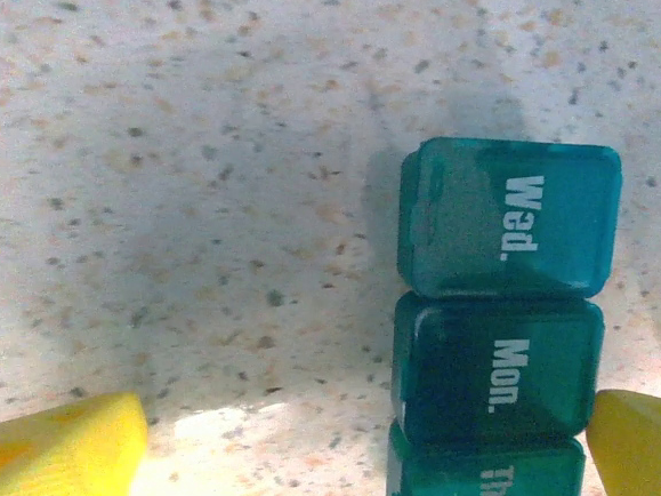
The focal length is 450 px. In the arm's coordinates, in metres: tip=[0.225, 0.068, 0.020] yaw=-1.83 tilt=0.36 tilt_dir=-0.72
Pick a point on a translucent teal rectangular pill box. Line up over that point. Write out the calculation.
Translucent teal rectangular pill box: pixel (508, 218)
Spot straight below the gripper: (357, 390)
Error right in the picture ≈ 0.025 m
Error up in the picture ≈ 0.041 m
Picture right, in the arm's axes = (cos(yaw), sin(yaw)) = (cos(-1.83), sin(-1.83)) = (-0.256, -0.967)
Picture up, in the arm's axes = (-sin(yaw), cos(yaw)) = (0.967, -0.256)
Move = error right × picture right + error up × picture up = 0.025 × (-0.256, -0.967) + 0.041 × (0.967, -0.256) = (0.033, -0.035) m
Goal = tip + move = (0.225, 0.068) + (0.033, -0.035) = (0.258, 0.033) m
Length of the move = √(0.033² + (-0.035)²) = 0.048 m
Lined up before moving (within 0.02 m)? 0.048 ≥ 0.02, so no
